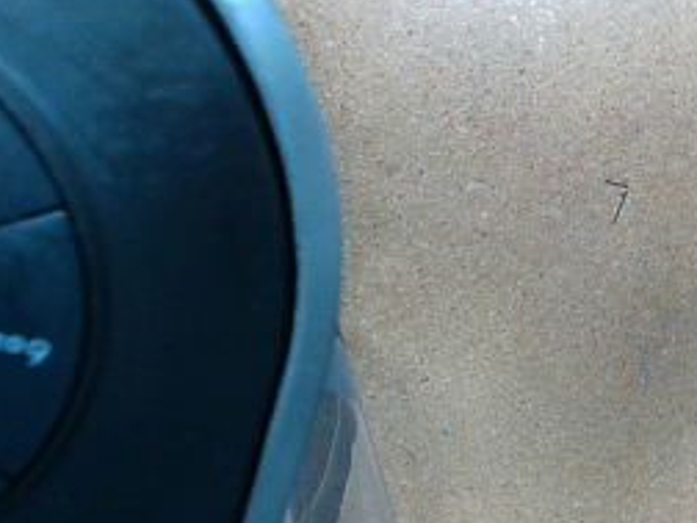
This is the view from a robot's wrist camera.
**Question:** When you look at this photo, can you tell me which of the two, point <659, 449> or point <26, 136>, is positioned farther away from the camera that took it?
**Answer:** Point <659, 449>.

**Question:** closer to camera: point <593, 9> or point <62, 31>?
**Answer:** Point <62, 31>.

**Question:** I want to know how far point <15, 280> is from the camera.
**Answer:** ~88mm.

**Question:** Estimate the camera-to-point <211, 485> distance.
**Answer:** ~101mm.

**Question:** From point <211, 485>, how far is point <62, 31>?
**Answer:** ~53mm.

